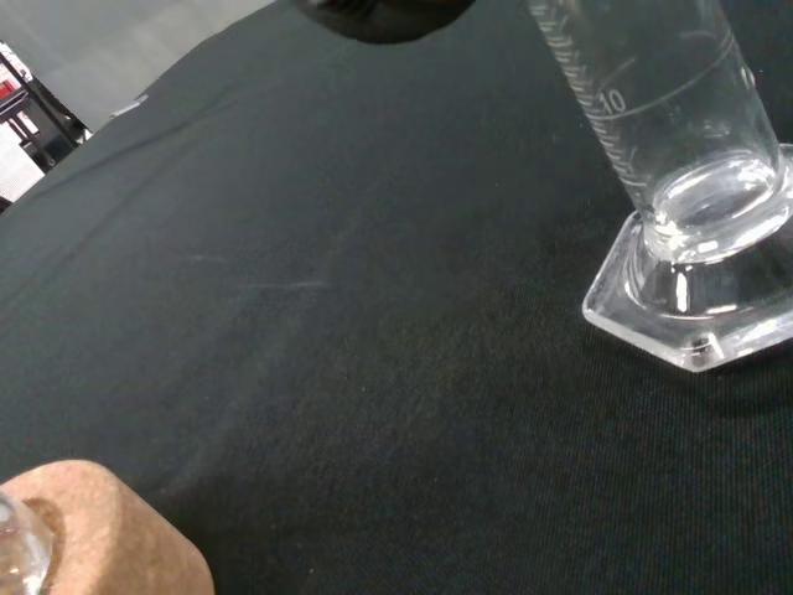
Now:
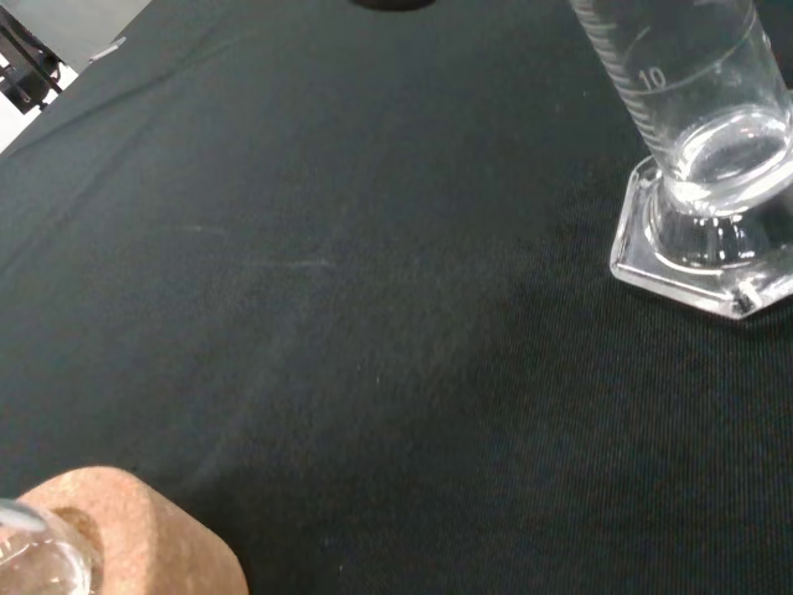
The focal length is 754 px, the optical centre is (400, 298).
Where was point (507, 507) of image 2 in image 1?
[485, 505]
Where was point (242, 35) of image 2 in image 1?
[257, 89]
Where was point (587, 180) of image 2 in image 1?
[581, 200]
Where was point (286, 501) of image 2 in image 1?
[262, 506]
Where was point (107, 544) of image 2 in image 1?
[69, 530]
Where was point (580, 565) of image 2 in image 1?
[557, 559]
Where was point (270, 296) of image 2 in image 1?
[263, 316]
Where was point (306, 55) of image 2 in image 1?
[317, 103]
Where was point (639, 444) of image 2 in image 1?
[623, 440]
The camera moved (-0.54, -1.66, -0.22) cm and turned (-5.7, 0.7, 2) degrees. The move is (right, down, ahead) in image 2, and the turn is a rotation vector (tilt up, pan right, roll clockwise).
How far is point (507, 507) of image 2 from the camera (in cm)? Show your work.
In image 1: (485, 505)
Lens distortion: small
Without the rotation = (485, 505) rotated by (5.7, -0.7, -2) degrees = (480, 423)
Parallax in y = 423 − 507 = -84 px
Pixels from centre = 423 − 298 = 125 px
Depth = (focal length × move down − pixels from centre × move ahead) / parallax = (754 × (-1.66) − 125 × (-0.22)) / (-84) = (-1251.64 − (-27.5)) / (-84) = -1224.14 / (-84) = 14.6 cm
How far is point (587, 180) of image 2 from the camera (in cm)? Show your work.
In image 1: (581, 200)
Lens distortion: small
Without the rotation = (581, 200) rotated by (5.7, -0.7, -2) degrees = (570, 117)
Parallax in y = 117 − 180 = -63 px
Pixels from centre = 117 − 298 = -181 px
Depth = (focal length × move down − pixels from centre × move ahead) / parallax = (754 × (-1.66) − (-181) × (-0.22)) / (-63) = (-1251.64 − 39.82) / (-63) = -1291.46 / (-63) = 20.5 cm
